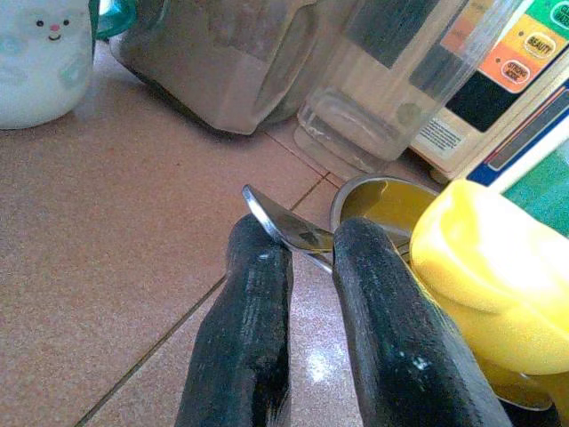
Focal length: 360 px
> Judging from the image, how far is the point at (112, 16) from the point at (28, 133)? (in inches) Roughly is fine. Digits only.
3
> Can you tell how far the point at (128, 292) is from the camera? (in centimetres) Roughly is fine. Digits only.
14
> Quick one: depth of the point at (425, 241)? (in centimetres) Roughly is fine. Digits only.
16
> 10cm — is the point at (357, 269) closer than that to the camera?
Yes.
